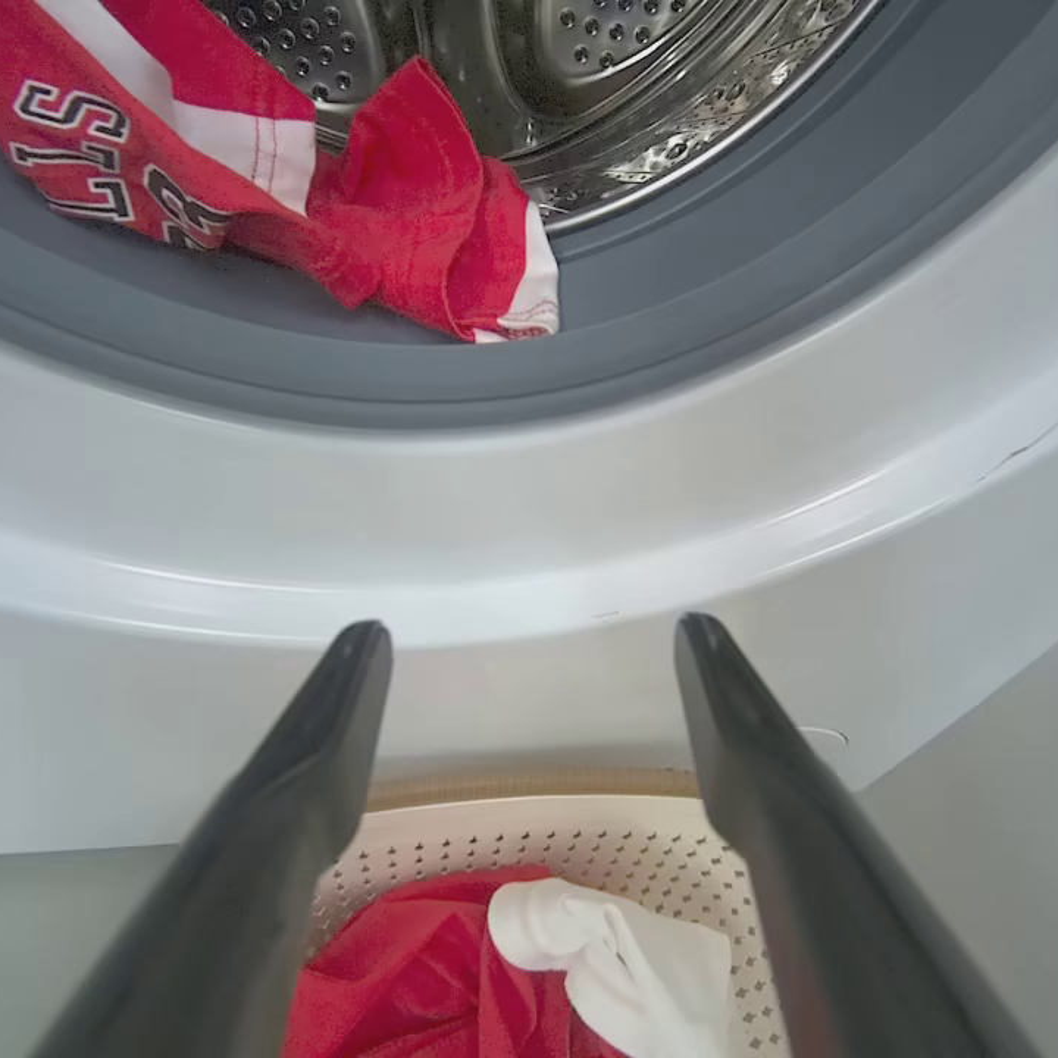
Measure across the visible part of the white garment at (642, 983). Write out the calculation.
Actual size ≈ 10.3 cm
Opposite edges: (490, 931), (727, 1012)
Apparent size = √((727 − 490)² + (1012 − 931)²) = 250 px
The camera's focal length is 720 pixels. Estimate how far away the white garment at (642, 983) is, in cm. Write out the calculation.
Distance = focal length × actual size / apparent size = 720 × 10.3 / 250 = 29.7 cm
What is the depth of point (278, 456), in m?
0.203
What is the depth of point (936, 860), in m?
0.477
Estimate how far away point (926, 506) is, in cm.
23.1
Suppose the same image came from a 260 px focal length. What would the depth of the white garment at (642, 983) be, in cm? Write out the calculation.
Distance = focal length × actual size / apparent size = 260 × 10.3 / 250 = 10.7 cm
